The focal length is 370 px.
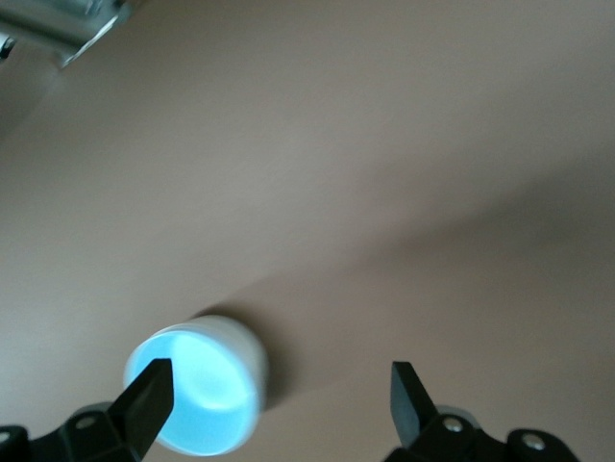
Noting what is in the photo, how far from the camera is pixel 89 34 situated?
0.34 meters

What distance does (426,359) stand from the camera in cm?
33.1

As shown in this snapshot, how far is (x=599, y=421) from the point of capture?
1.015 ft

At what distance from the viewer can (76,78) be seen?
351 millimetres

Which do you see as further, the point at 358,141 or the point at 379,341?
the point at 379,341

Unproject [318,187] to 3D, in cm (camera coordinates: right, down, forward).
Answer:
(0.7, -3.9, 32.1)

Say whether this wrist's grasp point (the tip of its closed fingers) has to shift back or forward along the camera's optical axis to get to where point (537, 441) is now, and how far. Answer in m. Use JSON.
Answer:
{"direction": "back", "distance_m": 0.070}

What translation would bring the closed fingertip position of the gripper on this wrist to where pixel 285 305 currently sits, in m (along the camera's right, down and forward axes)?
(-0.012, 0.009, 0.187)

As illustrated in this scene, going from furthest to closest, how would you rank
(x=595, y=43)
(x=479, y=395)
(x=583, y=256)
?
(x=479, y=395)
(x=583, y=256)
(x=595, y=43)

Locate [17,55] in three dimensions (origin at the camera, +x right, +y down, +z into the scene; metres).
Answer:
(-0.284, -0.172, 0.359)

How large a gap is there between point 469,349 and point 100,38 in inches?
17.05

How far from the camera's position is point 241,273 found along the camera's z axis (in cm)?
35.4

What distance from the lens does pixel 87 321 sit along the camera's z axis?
1.338 feet

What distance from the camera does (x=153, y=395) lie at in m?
0.13

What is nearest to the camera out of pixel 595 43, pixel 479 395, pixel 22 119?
pixel 595 43

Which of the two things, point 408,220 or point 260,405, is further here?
point 260,405

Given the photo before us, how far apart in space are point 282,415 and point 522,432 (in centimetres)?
31.9

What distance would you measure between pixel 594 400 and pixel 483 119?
25.0 centimetres

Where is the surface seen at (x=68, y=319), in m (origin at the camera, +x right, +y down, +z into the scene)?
(-0.271, 0.097, 0.414)

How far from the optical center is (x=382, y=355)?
0.34 meters

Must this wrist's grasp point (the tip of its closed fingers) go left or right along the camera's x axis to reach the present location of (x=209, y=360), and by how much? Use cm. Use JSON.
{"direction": "left", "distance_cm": 8.4}

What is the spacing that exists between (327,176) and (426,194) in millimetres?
83

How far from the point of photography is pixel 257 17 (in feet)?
1.00

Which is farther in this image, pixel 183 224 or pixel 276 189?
pixel 183 224

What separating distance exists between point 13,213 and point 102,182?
0.404 feet

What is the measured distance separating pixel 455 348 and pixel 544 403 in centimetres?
8.8

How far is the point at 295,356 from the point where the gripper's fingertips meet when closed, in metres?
0.20
